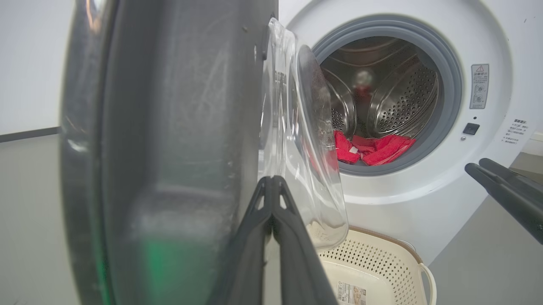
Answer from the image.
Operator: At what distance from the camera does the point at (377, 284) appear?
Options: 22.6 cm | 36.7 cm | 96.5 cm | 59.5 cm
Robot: 59.5 cm
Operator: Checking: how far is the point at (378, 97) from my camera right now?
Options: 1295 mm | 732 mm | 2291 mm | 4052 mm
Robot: 732 mm
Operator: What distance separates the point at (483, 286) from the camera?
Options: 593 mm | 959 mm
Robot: 593 mm
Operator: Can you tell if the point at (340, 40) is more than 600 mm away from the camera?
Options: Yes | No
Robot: No
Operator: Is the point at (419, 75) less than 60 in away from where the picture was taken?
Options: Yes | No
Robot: Yes
